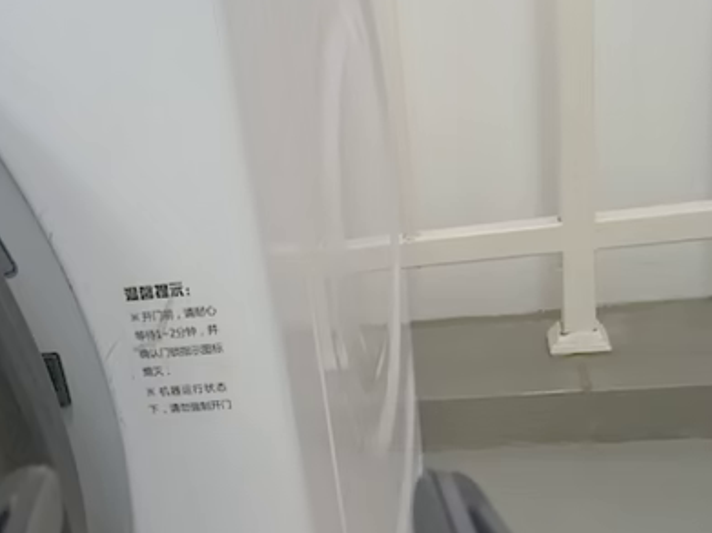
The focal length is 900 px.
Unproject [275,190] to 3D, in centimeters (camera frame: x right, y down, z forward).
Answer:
(-2.6, -2.3, 28.5)

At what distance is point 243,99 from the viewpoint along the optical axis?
264 millimetres

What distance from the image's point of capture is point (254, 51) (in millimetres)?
270

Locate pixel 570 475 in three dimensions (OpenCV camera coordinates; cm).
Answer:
(25.0, 24.9, 108.8)

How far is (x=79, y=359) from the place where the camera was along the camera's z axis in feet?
0.913

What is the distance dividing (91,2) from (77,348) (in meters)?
0.103

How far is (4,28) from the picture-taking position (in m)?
0.259

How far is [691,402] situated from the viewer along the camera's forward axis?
1123 millimetres

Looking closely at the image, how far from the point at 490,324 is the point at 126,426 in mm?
1104

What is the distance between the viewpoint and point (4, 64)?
26.2 cm

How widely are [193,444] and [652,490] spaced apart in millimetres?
859

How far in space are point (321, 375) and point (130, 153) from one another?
0.106 meters

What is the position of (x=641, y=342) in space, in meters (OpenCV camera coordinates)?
(0.368, 0.105, 1.251)

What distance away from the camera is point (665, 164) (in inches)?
49.59

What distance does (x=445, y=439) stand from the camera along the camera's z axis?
1172 millimetres

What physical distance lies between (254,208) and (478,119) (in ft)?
3.376

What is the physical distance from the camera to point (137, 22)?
0.255m
